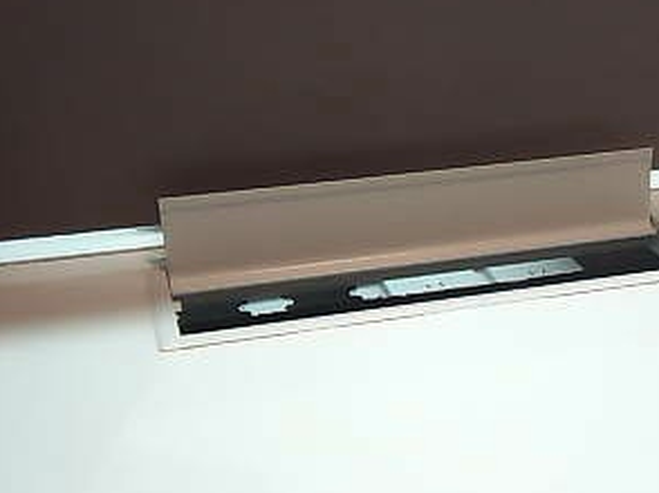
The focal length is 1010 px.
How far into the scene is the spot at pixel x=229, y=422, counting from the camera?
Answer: It's 21.6 in away.
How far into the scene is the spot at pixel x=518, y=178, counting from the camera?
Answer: It's 29.5 in away.
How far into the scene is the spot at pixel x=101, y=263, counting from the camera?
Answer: It's 29.3 in away.
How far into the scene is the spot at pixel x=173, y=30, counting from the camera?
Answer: It's 27.3 in away.
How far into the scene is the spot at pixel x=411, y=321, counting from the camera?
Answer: It's 25.3 in away.
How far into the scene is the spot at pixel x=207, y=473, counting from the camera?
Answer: It's 19.9 in away.
